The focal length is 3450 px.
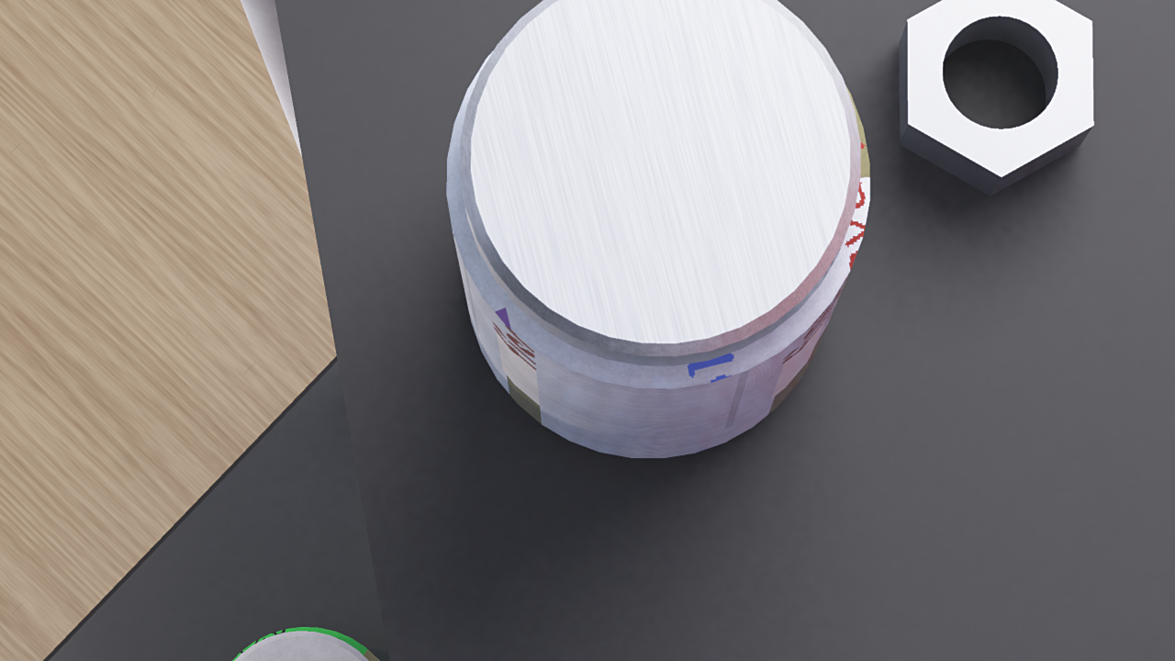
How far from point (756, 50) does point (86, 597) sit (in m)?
1.396

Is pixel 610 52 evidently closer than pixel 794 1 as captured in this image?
Yes

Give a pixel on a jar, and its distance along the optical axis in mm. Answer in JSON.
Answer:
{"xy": [655, 215], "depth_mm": 603}

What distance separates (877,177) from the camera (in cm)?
73.4

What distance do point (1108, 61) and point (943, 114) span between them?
0.046 m

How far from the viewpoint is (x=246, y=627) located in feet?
4.301

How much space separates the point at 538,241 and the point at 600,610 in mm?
139

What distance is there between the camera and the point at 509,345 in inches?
25.28

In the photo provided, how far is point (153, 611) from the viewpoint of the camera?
1.312 metres

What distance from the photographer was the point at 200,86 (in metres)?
2.001

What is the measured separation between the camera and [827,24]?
74.0cm

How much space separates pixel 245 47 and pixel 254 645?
0.854 meters

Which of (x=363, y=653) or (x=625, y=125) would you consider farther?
(x=363, y=653)

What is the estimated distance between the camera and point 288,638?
1199 mm

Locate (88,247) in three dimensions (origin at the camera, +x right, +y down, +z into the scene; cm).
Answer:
(-28.7, -4.8, 198.6)

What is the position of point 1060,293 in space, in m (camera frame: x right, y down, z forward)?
(0.100, -0.008, 0.730)

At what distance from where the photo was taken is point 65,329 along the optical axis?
1.978 meters

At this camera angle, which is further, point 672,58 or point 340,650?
point 340,650
